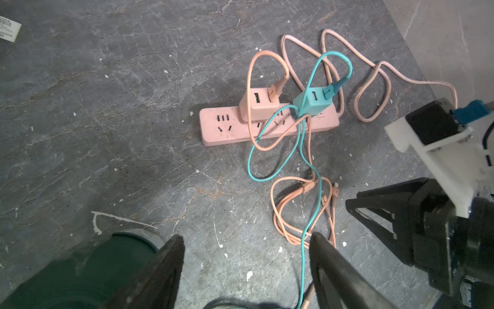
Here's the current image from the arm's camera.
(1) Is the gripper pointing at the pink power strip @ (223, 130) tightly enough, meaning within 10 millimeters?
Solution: no
